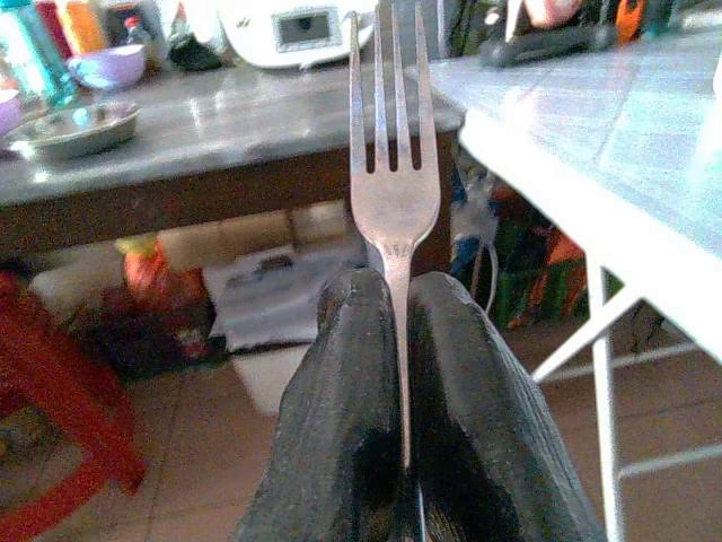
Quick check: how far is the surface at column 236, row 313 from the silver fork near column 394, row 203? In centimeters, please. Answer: 92.6
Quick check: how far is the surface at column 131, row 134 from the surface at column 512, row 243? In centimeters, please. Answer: 79.0
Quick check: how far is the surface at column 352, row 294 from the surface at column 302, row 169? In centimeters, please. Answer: 46.3
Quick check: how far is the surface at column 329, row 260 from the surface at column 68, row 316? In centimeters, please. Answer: 67.7
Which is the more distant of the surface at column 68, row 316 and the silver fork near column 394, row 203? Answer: surface at column 68, row 316
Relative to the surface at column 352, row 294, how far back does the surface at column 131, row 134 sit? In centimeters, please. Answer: 48.2
